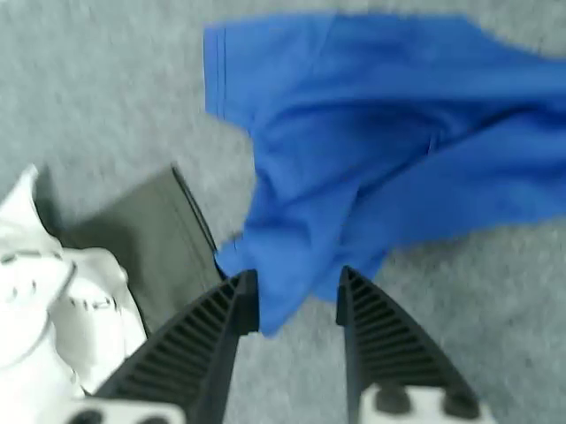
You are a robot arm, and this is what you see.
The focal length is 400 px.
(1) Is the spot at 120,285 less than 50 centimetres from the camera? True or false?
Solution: True
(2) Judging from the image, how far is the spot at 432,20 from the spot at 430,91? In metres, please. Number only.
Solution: 0.048
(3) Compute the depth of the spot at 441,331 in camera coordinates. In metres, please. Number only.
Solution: 0.271
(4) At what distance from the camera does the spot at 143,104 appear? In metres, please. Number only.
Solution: 0.283
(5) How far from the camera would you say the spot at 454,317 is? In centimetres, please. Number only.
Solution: 27.0
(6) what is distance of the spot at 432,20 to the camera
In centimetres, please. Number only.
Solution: 25.2
